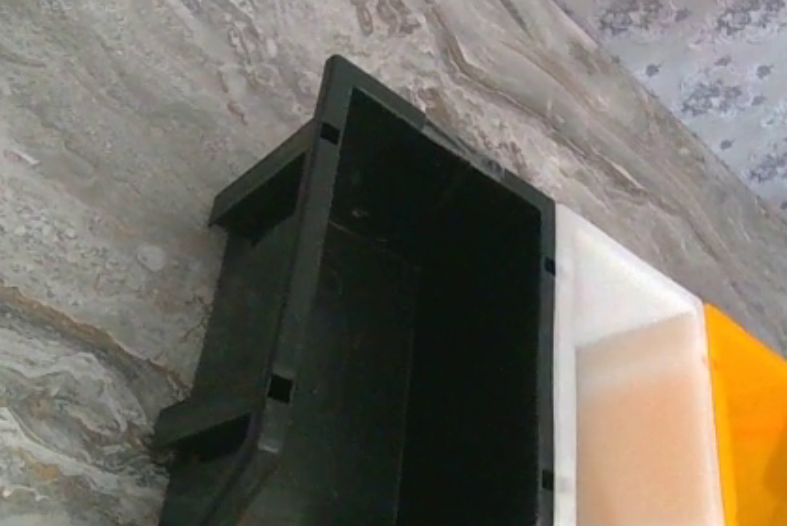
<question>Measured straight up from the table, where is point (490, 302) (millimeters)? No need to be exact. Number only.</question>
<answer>51</answer>
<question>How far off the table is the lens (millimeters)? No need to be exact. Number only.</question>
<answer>251</answer>
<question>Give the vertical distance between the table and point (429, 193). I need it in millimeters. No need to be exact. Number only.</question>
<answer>53</answer>
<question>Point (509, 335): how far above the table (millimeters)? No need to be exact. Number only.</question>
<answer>62</answer>
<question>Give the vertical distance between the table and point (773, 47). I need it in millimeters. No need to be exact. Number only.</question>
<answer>95</answer>
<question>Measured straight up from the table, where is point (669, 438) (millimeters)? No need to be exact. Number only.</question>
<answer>56</answer>
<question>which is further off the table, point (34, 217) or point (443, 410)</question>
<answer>point (443, 410)</answer>
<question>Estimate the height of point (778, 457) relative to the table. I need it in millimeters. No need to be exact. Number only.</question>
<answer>57</answer>
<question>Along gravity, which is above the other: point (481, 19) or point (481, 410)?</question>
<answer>point (481, 410)</answer>
